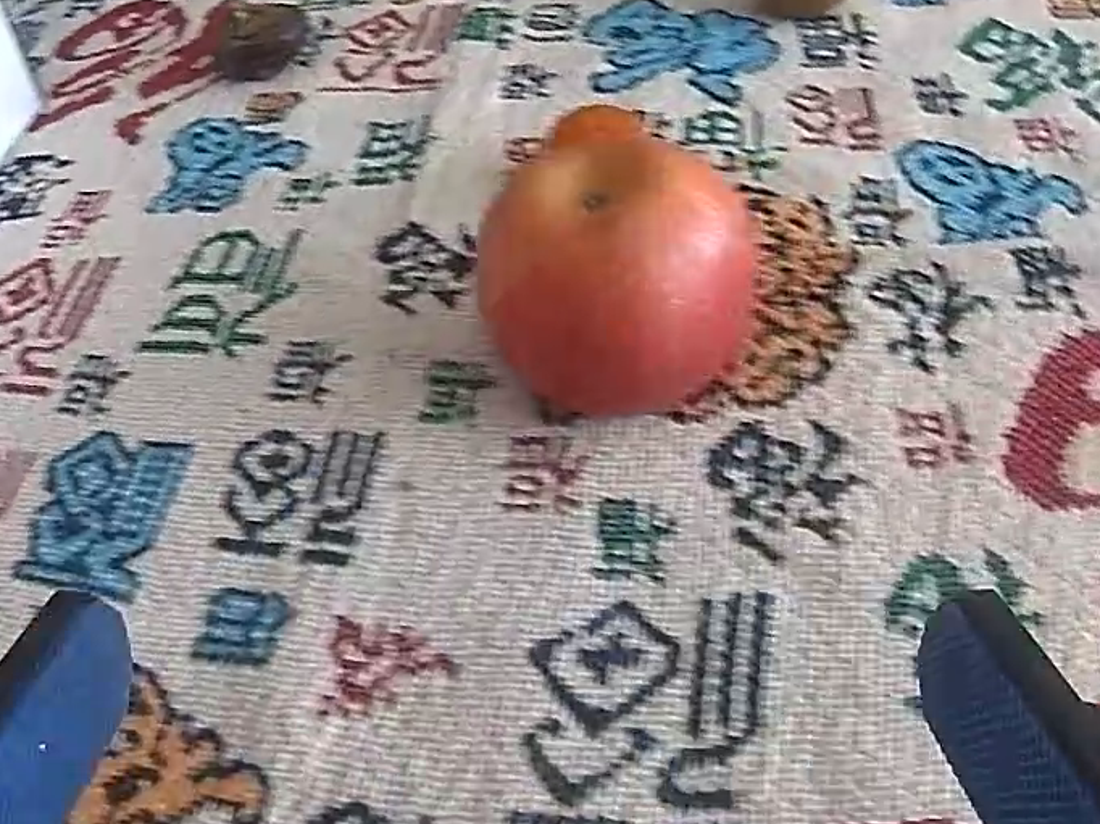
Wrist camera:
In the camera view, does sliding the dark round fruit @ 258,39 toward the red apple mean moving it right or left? right
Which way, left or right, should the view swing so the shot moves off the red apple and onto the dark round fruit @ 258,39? left
